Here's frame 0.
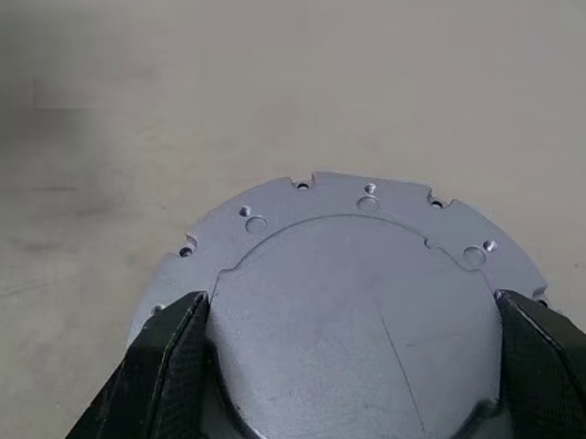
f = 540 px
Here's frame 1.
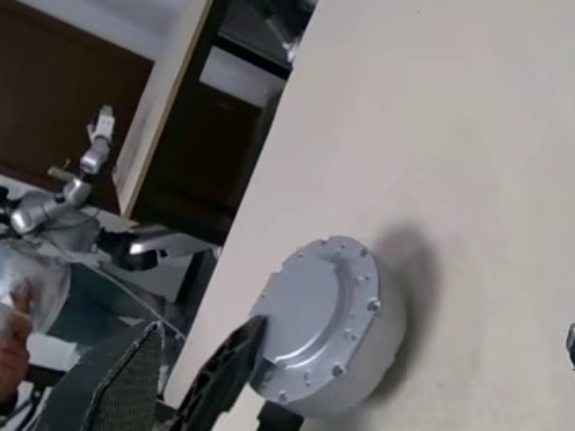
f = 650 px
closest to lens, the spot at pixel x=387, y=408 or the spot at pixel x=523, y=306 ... The spot at pixel x=523, y=306
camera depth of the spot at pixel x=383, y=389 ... 31 centimetres
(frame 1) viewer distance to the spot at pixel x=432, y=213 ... 33 centimetres
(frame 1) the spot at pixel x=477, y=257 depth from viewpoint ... 29 centimetres
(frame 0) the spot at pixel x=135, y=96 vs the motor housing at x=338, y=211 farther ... The spot at pixel x=135, y=96
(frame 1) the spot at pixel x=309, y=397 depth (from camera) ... 30 centimetres
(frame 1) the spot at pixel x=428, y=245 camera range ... 32 centimetres
